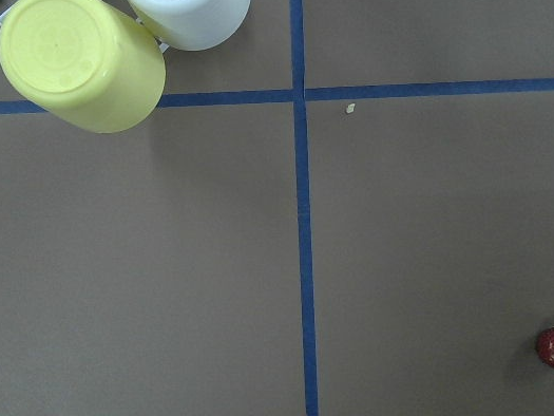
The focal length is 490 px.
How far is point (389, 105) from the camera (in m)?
0.380
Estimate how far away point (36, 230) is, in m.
0.387
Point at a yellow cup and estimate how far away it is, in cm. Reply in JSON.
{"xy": [74, 54], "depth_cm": 22.7}
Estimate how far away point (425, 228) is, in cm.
38.1
